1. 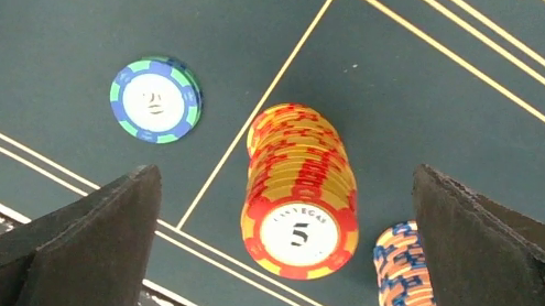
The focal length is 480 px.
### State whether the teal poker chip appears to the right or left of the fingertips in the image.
left

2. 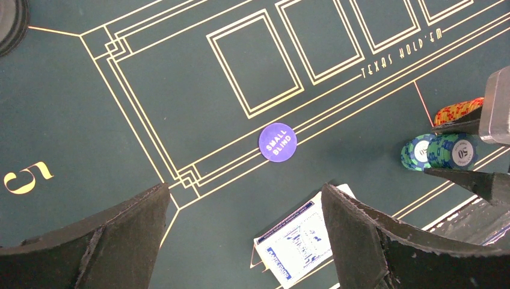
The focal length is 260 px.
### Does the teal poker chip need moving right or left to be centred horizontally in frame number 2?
left

